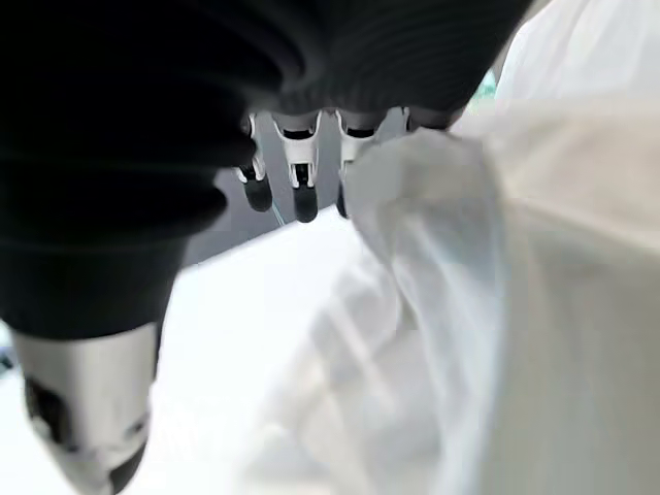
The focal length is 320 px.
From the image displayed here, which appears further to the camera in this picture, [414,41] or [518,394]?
[518,394]

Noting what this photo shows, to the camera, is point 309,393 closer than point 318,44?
No

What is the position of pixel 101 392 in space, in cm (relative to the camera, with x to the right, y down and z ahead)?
(-4.3, 2.6, 6.6)

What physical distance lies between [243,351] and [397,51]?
283 mm

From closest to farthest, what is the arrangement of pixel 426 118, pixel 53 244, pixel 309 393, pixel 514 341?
pixel 53 244 → pixel 426 118 → pixel 514 341 → pixel 309 393

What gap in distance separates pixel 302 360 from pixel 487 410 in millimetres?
159

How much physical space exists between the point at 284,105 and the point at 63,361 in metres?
0.07

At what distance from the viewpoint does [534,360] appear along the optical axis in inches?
6.06

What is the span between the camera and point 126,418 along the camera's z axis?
0.07 metres

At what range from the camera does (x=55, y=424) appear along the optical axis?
6.6 centimetres

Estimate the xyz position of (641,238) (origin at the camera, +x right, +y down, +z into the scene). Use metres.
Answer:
(0.163, -0.012, 0.161)

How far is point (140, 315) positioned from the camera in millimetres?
65

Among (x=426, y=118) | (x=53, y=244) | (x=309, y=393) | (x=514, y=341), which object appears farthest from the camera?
(x=309, y=393)

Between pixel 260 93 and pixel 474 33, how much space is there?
1.71 inches

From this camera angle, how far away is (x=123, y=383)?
0.223 feet

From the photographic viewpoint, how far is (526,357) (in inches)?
6.07

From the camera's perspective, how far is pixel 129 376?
0.07 meters

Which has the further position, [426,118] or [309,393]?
[309,393]

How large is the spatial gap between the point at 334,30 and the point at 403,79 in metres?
0.02

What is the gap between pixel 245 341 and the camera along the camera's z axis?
1.030ft

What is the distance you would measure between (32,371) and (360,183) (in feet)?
0.45

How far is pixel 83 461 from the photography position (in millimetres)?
70

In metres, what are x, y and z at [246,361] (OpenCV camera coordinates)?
(-0.061, 0.089, 0.296)
